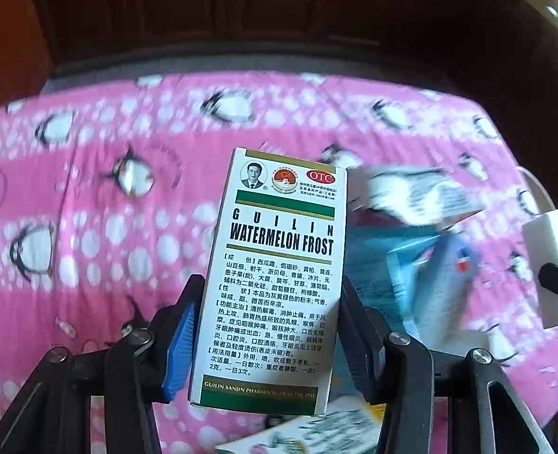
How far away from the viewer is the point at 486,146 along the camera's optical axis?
0.335 m

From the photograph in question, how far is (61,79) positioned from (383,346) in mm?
1487

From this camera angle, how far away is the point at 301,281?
10.5 cm

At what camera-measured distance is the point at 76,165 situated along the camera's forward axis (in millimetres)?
219

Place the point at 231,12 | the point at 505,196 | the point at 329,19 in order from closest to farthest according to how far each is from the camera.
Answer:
the point at 505,196
the point at 231,12
the point at 329,19

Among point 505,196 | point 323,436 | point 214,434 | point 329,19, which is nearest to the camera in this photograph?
point 323,436

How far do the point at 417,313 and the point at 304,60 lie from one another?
1310 millimetres

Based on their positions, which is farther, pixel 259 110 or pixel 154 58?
pixel 154 58

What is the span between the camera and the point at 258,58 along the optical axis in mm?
1149

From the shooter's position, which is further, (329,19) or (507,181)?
(329,19)

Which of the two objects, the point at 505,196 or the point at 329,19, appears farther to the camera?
the point at 329,19

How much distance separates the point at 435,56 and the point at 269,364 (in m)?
1.779

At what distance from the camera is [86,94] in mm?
257

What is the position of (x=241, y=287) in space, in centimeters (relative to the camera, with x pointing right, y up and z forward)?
(-1.3, -2.1, 10.0)

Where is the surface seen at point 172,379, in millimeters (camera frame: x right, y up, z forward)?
(-27, -40, 65)

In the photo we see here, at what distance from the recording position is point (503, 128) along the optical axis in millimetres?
1039

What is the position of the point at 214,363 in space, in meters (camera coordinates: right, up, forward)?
(-0.021, -0.046, 0.090)

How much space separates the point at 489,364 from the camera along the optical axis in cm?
5.9

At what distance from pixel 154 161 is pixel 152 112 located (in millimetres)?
64

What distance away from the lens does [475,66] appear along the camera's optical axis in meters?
1.073

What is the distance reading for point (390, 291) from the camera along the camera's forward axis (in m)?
0.159

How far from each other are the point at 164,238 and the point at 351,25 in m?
1.323

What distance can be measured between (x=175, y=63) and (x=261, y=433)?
4.268 feet
